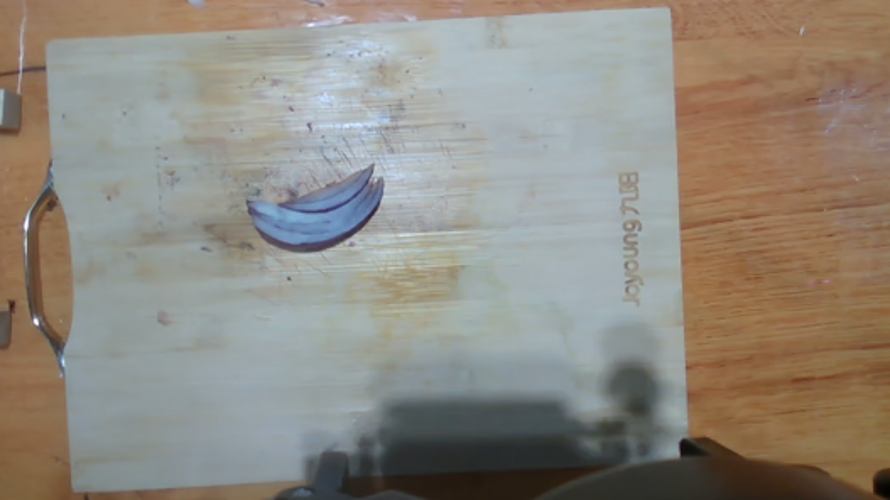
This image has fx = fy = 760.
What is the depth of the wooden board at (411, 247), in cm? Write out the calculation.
True span ≈ 32.3 cm
Endpoints: (73, 266), (678, 233)
Apparent span = √((678 - 73)² + (266 - 233)²) = 606 px
Distance from the camera = focal length × true span / apparent span = 760 × 32.3 / 606 = 40.5 cm
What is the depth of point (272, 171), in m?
0.406
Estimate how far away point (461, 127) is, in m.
0.405
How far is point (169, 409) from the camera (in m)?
0.412
